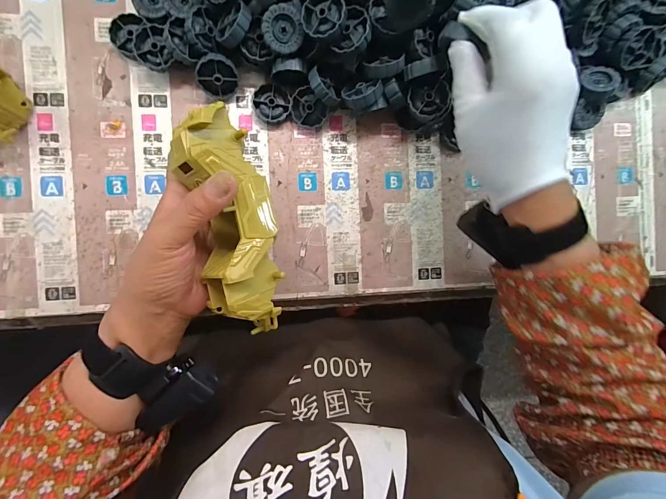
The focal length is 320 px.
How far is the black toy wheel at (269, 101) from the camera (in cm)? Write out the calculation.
Endpoints: (271, 83), (271, 125)
Actual span ~ 4.4 cm
Span in the image = 125 - 83 = 42 px
Distance from the camera = focal length * actual span / span in the image = 320 * 4.4 / 42 = 33.5 cm
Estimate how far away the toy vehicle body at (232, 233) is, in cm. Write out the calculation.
Endpoints: (197, 108), (263, 332)
Actual span ~ 18.1 cm
Span in the image = sqrt((263 - 197)**2 + (332 - 108)**2) = 234 px
Distance from the camera = focal length * actual span / span in the image = 320 * 18.1 / 234 = 24.8 cm
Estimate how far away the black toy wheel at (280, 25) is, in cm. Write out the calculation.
Endpoints: (282, 2), (282, 54)
Actual span ~ 4.8 cm
Span in the image = 54 - 2 = 52 px
Distance from the camera = focal length * actual span / span in the image = 320 * 4.8 / 52 = 29.5 cm
